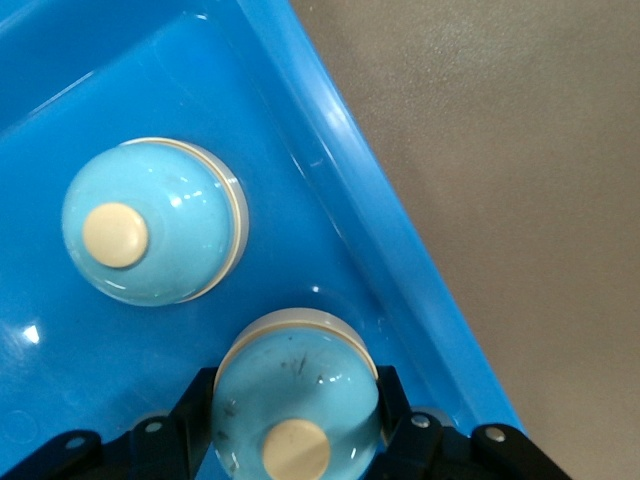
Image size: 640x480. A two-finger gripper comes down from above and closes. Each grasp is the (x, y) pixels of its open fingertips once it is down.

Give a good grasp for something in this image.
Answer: [[136, 113], [194, 324]]

